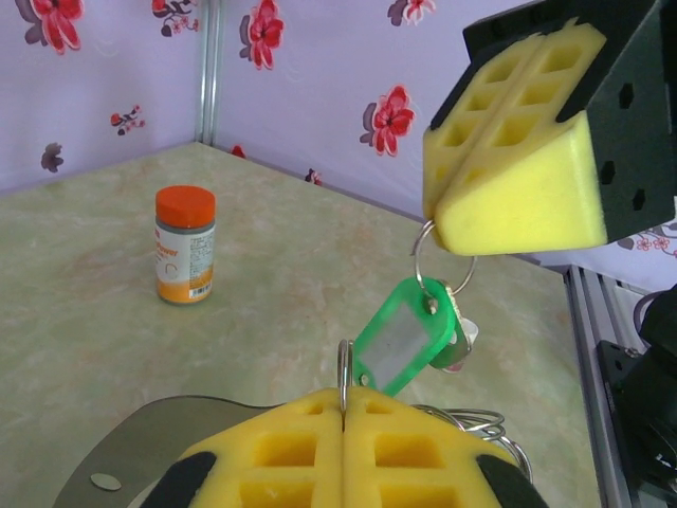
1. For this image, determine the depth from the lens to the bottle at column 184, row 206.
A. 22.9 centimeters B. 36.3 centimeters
B
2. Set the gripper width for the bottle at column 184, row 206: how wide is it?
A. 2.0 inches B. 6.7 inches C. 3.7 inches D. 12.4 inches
A
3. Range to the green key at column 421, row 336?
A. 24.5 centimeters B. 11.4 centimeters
B
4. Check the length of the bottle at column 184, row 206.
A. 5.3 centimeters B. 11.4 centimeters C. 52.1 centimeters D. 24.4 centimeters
B
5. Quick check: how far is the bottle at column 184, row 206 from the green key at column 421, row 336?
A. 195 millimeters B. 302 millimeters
B
